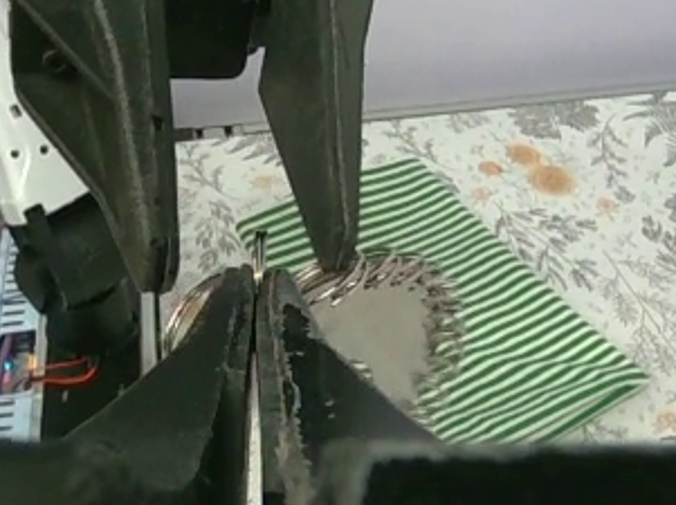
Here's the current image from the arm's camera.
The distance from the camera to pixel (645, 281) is 72.6 cm.
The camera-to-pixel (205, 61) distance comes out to 22.2 cm.
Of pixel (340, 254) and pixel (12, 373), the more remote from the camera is pixel (12, 373).
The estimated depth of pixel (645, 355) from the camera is 67.5 cm.
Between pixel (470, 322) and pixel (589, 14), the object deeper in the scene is pixel (589, 14).
